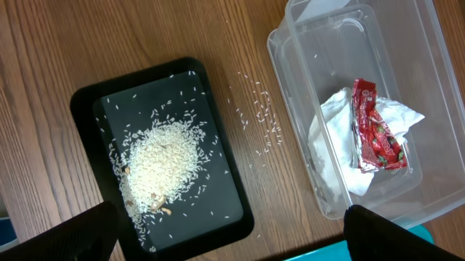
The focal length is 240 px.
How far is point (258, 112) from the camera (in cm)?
37.6
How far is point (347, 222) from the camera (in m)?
0.094
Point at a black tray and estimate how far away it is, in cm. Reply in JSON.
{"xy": [202, 231], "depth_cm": 36.9}
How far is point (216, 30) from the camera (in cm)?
36.7
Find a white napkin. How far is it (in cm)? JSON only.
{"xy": [401, 117], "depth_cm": 34.4}
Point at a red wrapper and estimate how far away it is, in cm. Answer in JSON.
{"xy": [378, 153], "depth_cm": 33.2}
